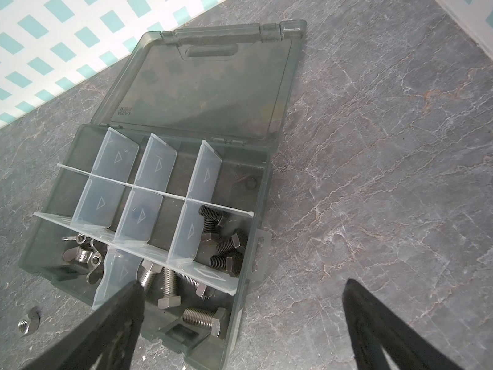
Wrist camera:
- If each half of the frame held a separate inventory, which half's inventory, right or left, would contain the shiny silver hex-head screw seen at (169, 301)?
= left
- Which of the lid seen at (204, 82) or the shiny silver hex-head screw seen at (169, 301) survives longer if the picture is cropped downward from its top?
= the shiny silver hex-head screw
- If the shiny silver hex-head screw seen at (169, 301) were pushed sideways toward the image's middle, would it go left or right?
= right
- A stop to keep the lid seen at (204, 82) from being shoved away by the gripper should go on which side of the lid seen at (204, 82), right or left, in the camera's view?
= left
